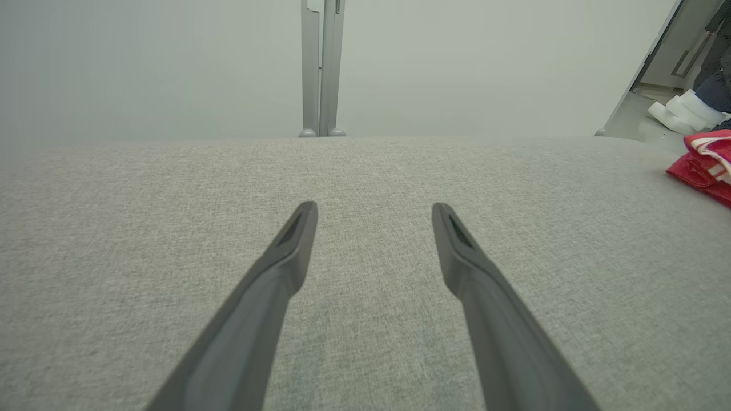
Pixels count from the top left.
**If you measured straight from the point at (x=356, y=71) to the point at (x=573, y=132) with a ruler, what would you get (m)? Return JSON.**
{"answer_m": 0.77}

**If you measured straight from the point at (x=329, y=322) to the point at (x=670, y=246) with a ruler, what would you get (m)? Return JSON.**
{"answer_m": 0.26}

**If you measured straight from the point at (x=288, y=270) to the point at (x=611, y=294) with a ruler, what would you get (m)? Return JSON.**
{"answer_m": 0.19}

